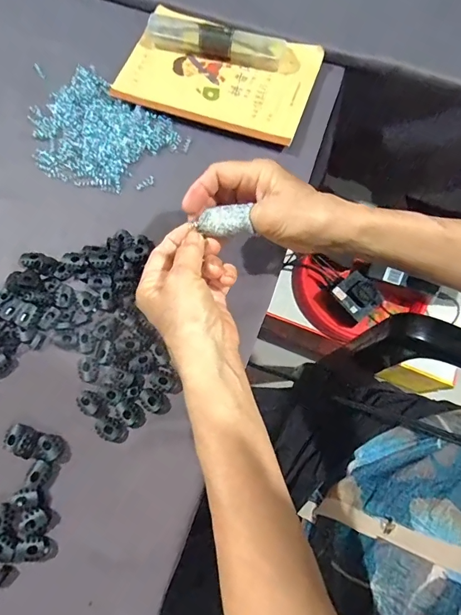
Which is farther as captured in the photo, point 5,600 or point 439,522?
point 5,600

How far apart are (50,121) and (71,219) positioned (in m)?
0.124

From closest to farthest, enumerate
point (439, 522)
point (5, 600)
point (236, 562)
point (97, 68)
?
point (236, 562)
point (439, 522)
point (5, 600)
point (97, 68)

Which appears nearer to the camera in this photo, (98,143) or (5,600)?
(5,600)

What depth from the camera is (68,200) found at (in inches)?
16.26

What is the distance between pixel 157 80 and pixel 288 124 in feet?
0.519

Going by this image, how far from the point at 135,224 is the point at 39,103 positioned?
0.195 metres

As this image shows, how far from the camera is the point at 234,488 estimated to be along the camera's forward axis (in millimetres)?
240

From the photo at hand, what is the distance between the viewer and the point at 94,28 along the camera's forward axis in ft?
1.608

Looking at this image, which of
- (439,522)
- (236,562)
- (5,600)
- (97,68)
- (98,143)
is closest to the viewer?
(236,562)

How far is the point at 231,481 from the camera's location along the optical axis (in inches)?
9.49

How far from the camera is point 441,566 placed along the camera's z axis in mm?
251

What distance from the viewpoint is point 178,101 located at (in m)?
0.441

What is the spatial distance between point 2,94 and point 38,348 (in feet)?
1.004

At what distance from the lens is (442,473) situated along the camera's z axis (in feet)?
0.915

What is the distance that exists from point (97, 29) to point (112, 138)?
18.0 cm

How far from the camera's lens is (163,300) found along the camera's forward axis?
0.277 m

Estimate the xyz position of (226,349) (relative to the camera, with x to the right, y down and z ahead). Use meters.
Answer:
(-0.002, 0.029, 0.275)

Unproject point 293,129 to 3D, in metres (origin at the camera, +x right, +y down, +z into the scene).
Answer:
(0.068, -0.192, 0.425)

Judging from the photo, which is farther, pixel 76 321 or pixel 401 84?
pixel 401 84

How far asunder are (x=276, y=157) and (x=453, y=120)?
0.258m

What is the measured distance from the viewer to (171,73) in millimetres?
453

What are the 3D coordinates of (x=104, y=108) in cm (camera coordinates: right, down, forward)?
(-13.9, -21.8, 43.8)
